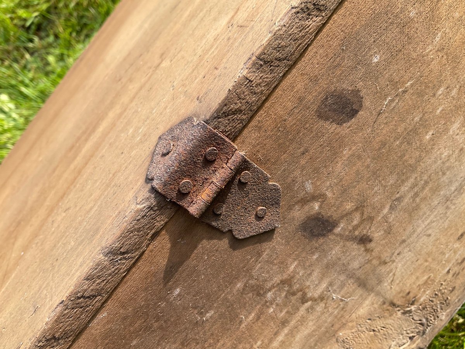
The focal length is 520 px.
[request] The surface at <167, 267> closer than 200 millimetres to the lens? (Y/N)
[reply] N.
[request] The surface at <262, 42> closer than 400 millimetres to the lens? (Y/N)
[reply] Y.
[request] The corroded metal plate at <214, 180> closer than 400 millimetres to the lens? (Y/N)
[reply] Y.
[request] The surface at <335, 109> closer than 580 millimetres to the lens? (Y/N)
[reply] Y.
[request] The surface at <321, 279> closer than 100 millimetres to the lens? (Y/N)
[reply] N.
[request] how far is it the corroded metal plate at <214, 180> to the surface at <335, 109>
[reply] 0.074 metres.
